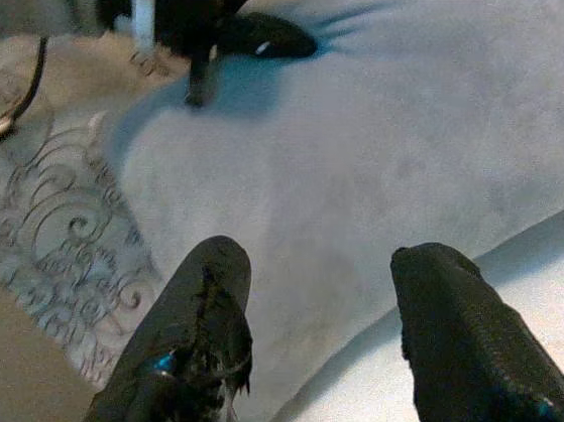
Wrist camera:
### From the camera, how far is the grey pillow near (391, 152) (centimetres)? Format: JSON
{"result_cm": 24.4}

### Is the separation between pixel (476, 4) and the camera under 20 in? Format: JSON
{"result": true}

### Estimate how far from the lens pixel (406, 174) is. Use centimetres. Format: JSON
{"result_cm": 24.1}

